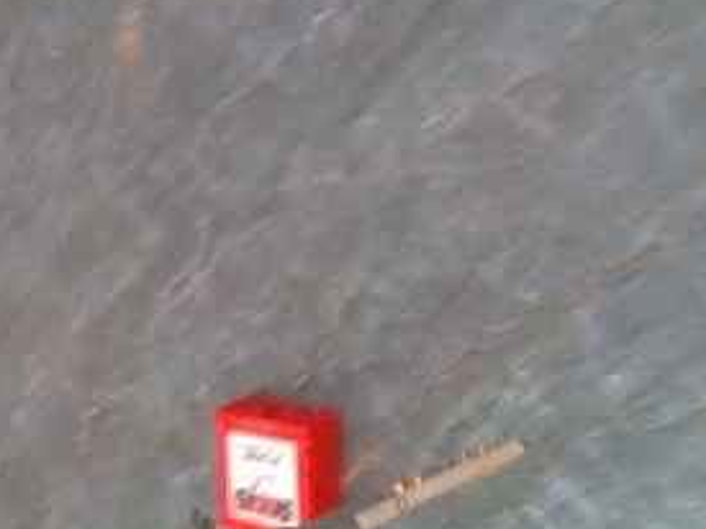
Prompt: Which of the red padlock at <278, 463> and the point at <537, 32> is the camera farther from?
Response: the red padlock at <278, 463>

Prompt: Which of the point at <478, 514> and the point at <8, 455> is the camera farther from?
Response: the point at <8, 455>

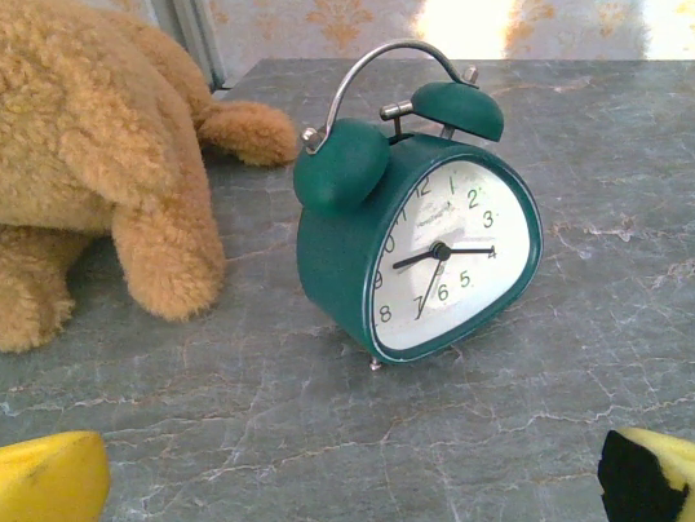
Prompt: Which of the green alarm clock at <416, 251> and the point at <115, 383> is the camera farther from?
Response: the point at <115, 383>

Prompt: Which of the point at <65, 200> and the point at <364, 35> is the camera farther from?
Response: the point at <364, 35>

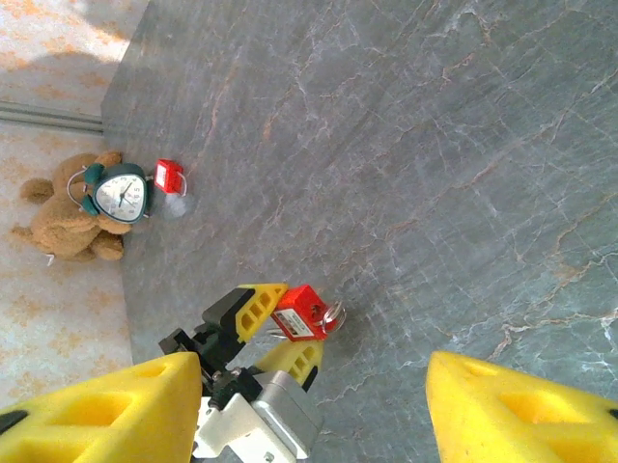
Prompt: Which of the held padlock at <301, 313> and the point at <28, 105> is the camera farther from?
Response: the point at <28, 105>

Prompt: Which of the point at <430, 18> and the point at <447, 360> is the camera farther from?
Response: the point at <430, 18>

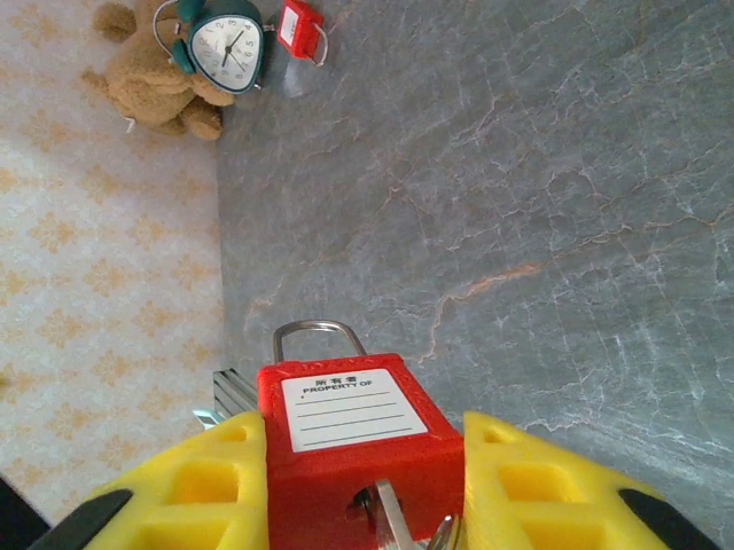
Prompt: Which of the point at <393, 411> and the point at <538, 303> is the camera farther from?
Response: the point at <538, 303>

Prompt: Which of the point at <0, 154> and the key at <391, 515> is the camera farther from?
Response: the point at <0, 154>

